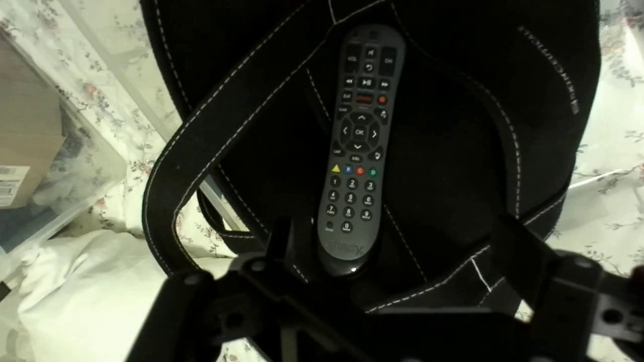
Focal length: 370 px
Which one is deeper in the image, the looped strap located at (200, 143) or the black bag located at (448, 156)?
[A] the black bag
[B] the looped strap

[A]

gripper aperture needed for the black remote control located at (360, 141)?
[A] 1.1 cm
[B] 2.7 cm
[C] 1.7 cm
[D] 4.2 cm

[D]

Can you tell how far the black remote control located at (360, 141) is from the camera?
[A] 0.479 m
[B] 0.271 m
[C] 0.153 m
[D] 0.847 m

[B]

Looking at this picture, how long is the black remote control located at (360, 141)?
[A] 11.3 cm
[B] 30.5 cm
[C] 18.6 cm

[C]

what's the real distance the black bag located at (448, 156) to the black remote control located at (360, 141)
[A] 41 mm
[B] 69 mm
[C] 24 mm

[B]

